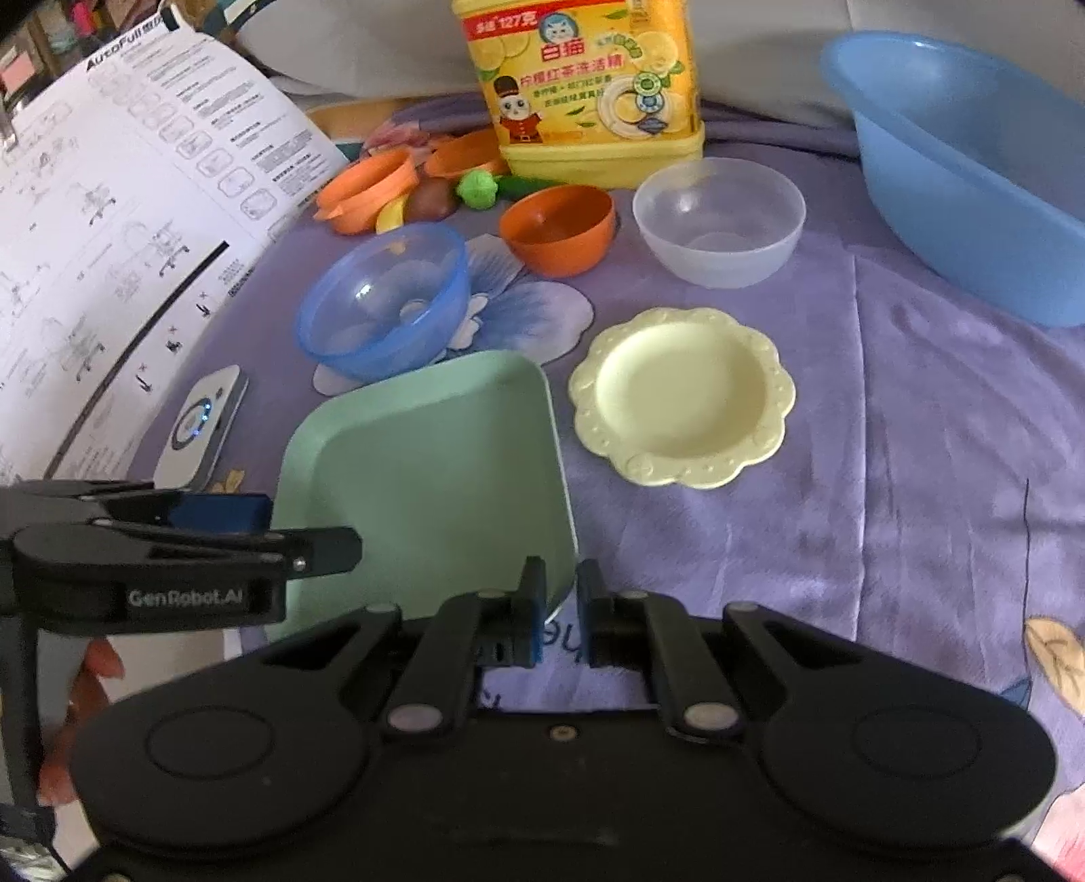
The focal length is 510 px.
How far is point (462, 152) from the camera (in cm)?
39.3
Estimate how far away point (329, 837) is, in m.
0.034
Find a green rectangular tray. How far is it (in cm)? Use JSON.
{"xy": [442, 461], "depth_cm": 21.1}
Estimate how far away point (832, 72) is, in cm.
19.0
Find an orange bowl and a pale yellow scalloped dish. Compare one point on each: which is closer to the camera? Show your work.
Orange bowl: at (472, 151), depth: about 39.1 cm
Pale yellow scalloped dish: at (687, 396), depth: about 21.6 cm
Comparison: 21.6 < 39.1
Closer to the camera: pale yellow scalloped dish
